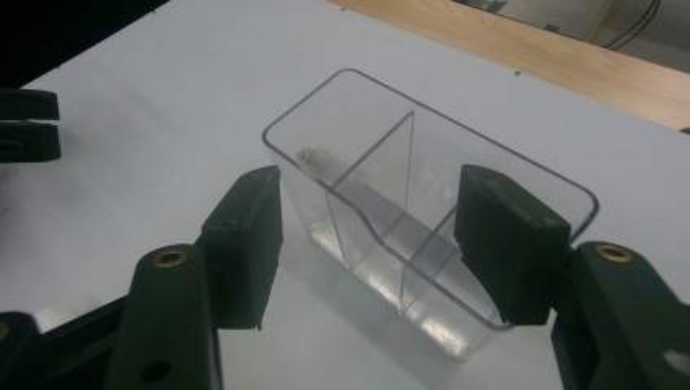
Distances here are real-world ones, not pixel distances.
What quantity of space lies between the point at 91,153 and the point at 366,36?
0.912 feet

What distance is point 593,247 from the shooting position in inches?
2.91

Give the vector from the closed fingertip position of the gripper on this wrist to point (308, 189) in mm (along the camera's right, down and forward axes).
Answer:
(-25, -11, 49)

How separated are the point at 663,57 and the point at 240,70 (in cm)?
145.3

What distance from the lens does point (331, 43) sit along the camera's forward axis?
355 mm

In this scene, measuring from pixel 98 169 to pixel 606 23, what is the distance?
1594 mm

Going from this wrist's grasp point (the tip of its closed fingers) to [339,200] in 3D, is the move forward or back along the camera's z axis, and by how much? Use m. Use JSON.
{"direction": "forward", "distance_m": 0.028}

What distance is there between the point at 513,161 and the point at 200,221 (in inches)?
8.29

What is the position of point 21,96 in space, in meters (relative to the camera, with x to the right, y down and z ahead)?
(-0.251, -0.078, 0.274)

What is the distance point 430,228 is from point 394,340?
7.6 cm

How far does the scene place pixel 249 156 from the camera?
0.29m

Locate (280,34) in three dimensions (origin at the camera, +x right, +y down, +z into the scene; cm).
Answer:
(-6.6, -17.1, 37.2)

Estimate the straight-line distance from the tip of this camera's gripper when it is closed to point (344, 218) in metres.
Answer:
0.04

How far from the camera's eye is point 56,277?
0.24 m

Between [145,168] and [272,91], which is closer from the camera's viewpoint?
[145,168]

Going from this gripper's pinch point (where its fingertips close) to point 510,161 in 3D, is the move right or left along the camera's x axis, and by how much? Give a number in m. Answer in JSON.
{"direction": "right", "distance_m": 0.061}

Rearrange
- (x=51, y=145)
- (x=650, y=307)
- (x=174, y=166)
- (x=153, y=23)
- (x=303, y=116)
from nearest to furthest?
(x=650, y=307), (x=303, y=116), (x=51, y=145), (x=174, y=166), (x=153, y=23)

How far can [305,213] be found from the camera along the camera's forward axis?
0.672ft

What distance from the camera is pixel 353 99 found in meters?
0.19

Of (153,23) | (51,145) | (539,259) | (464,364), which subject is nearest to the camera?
(539,259)

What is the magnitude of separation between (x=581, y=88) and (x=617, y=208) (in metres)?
0.14

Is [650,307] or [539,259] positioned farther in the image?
[539,259]

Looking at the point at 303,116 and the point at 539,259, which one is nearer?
the point at 539,259

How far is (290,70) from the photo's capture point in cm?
34.0

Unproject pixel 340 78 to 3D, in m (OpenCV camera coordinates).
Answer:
(-0.001, -0.060, 0.179)

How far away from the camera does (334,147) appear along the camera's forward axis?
0.646ft

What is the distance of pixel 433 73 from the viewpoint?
0.32 metres
